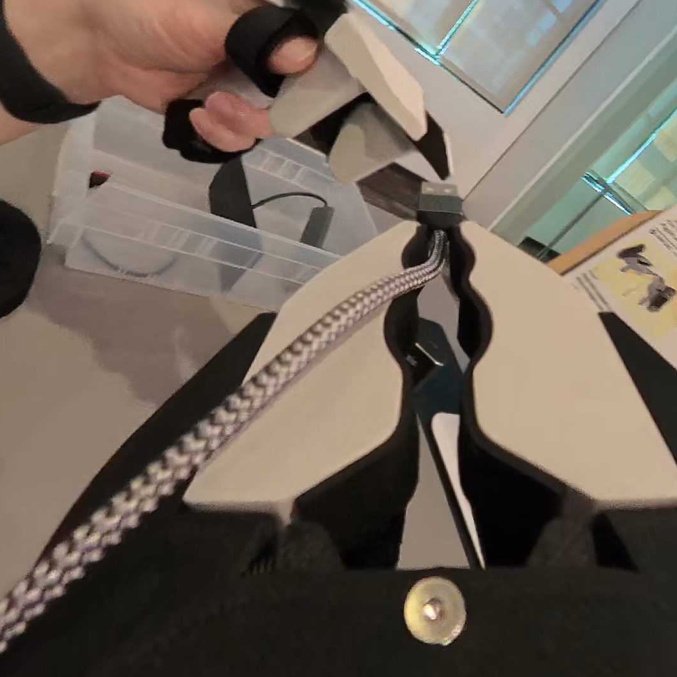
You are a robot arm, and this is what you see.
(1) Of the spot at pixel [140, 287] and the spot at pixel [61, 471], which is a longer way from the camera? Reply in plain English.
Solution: Of the spot at pixel [140, 287] and the spot at pixel [61, 471], the more remote from the camera is the spot at pixel [140, 287].
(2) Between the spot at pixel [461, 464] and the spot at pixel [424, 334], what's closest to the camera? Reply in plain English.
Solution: In the comparison between the spot at pixel [461, 464] and the spot at pixel [424, 334], the closer to the camera is the spot at pixel [461, 464].
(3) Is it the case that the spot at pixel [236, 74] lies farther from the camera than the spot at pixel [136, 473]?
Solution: Yes.
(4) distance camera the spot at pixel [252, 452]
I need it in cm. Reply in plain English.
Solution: The estimated depth of the spot at pixel [252, 452] from the camera is 7.8 cm.
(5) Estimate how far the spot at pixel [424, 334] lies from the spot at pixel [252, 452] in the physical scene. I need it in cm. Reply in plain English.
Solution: From the spot at pixel [252, 452] to the spot at pixel [424, 334] it is 65.0 cm.
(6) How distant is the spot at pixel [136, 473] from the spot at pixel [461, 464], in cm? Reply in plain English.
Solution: distance from the spot at pixel [461, 464] to the spot at pixel [136, 473] is roughly 4.6 cm
